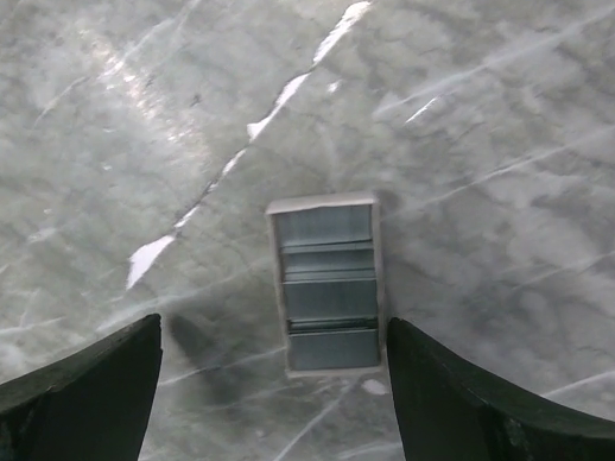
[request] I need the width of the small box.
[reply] 3.1 centimetres
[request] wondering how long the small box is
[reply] 5.5 centimetres
